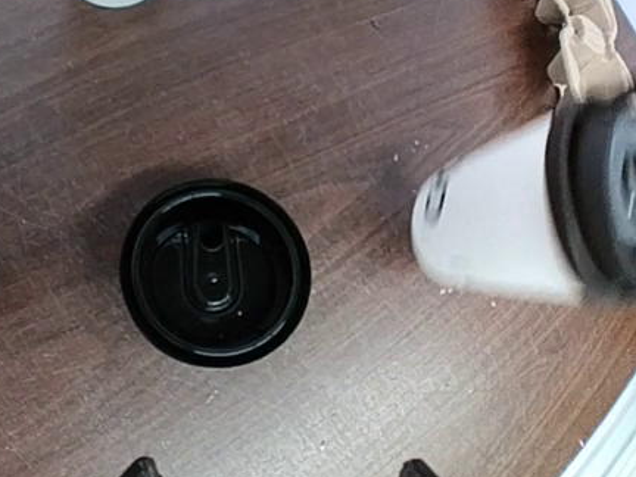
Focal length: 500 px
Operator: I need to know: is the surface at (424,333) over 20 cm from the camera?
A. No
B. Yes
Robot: B
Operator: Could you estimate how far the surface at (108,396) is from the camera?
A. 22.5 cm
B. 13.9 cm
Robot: A
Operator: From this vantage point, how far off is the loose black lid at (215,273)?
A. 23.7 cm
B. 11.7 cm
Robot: A
